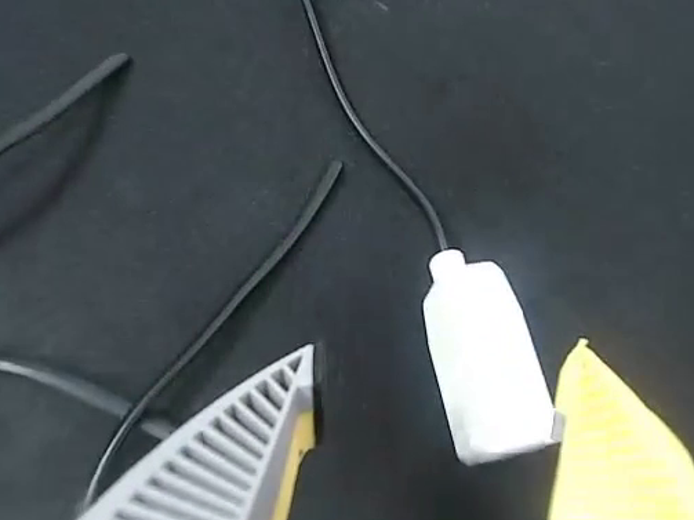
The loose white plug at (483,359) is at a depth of 16.4cm.
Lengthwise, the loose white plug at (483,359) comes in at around 5.7cm.
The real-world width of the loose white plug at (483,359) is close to 2.8cm.
